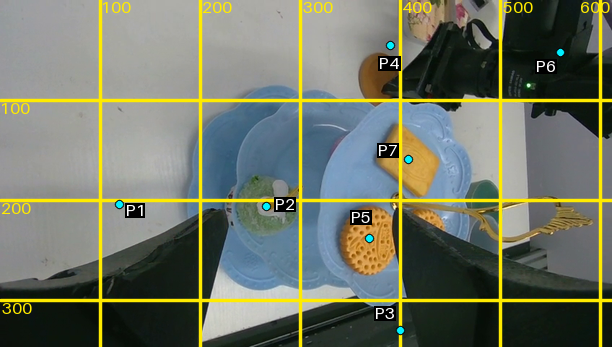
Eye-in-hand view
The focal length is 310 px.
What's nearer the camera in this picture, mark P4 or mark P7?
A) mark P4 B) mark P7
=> B)
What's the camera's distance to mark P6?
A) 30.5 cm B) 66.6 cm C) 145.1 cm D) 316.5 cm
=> A)
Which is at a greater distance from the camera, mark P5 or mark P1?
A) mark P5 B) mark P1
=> B)
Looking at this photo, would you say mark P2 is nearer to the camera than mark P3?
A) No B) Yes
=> B)
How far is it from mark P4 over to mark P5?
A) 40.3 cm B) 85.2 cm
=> A)
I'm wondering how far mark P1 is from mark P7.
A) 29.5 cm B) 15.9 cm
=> A)
